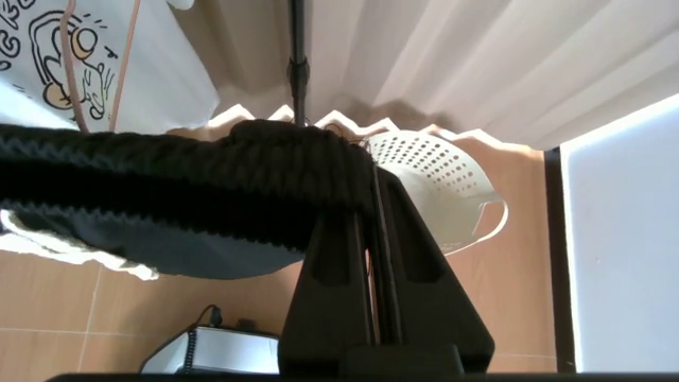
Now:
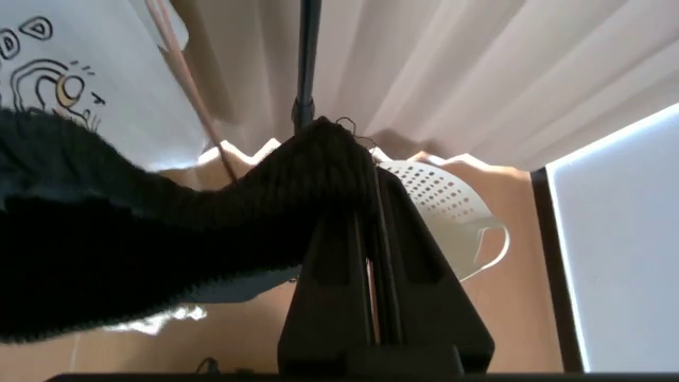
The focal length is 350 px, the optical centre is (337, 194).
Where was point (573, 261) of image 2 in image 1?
[576, 242]
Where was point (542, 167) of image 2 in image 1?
[556, 146]
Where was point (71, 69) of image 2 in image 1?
[84, 22]
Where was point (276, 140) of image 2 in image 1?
[288, 107]
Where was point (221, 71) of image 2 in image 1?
[230, 32]
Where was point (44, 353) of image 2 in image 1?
[68, 292]
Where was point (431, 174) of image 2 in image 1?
[437, 146]
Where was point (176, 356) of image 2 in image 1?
[185, 303]
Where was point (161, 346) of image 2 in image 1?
[171, 292]
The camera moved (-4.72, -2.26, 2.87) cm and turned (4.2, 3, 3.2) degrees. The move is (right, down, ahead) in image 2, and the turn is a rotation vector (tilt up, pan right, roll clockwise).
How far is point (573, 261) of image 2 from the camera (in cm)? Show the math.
In image 1: (576, 242)
Lens distortion: small
Without the rotation = (576, 242) rotated by (-4.2, -3, -3.2) degrees = (555, 254)
Disparity in x = 555 - 573 = -18 px
Pixels from centre = 555 - 337 = 218 px
Depth = (focal length * move right - pixels from centre * move ahead) / disparity = (350 * (-4.72) - 218 * 2.87) / (-18) = (-1652 - 625.66) / (-18) = -2277.66 / (-18) = 126.5 cm
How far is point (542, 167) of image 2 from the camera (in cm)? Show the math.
In image 1: (556, 146)
Lens distortion: small
Without the rotation = (556, 146) rotated by (-4.2, -3, -3.2) degrees = (527, 162)
Disparity in x = 527 - 542 = -15 px
Pixels from centre = 527 - 337 = 190 px
Depth = (focal length * move right - pixels from centre * move ahead) / disparity = (350 * (-4.72) - 190 * 2.87) / (-15) = (-1652 - 545.3) / (-15) = -2197.3 / (-15) = 146.5 cm
